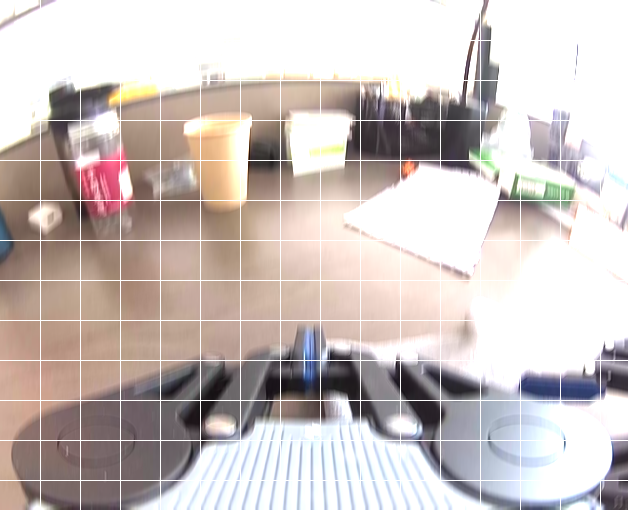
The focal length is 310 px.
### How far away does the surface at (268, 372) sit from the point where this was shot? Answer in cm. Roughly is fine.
9 centimeters

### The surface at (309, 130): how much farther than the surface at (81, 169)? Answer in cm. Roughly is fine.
19 centimeters

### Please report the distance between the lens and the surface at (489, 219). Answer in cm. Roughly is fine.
32 centimeters

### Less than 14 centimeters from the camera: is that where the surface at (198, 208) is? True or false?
false

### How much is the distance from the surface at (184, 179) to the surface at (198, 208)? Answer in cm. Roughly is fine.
8 centimeters

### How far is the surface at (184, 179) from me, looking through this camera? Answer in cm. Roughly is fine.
38 centimeters

